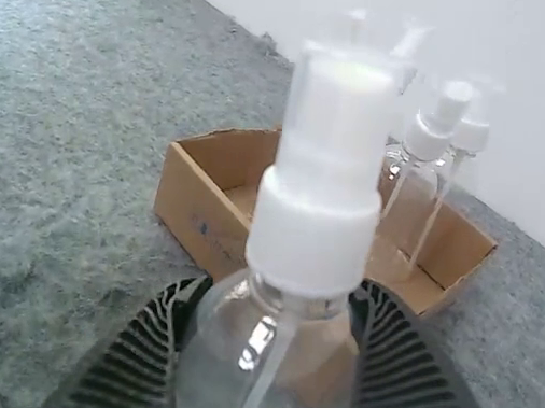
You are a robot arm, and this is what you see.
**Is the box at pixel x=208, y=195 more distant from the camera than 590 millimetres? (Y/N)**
N

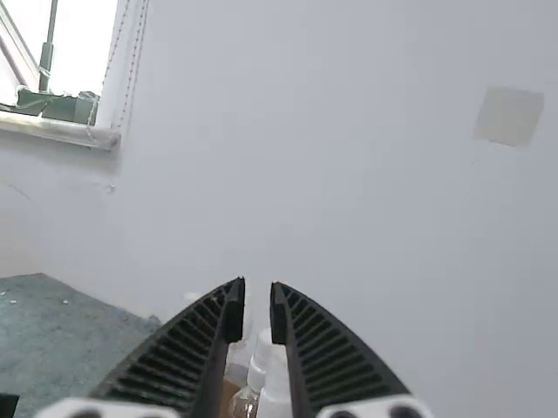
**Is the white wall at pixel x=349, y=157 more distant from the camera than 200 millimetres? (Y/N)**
Y

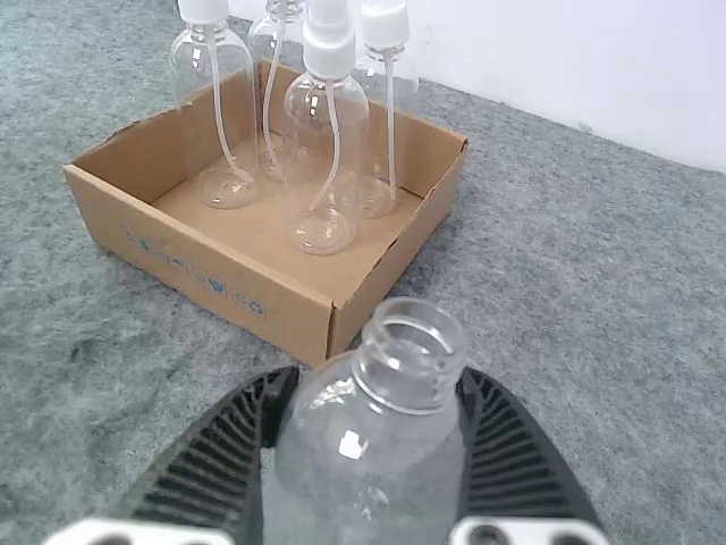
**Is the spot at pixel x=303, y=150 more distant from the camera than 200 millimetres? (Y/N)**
Y

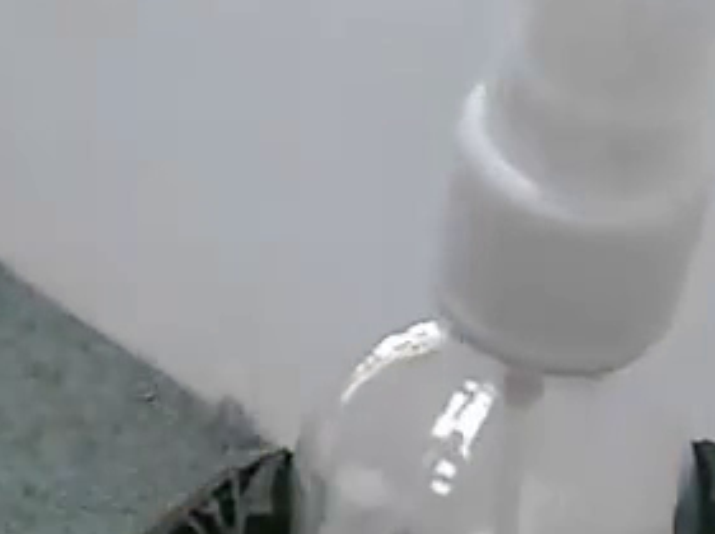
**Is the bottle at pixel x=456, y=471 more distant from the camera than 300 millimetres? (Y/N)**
N

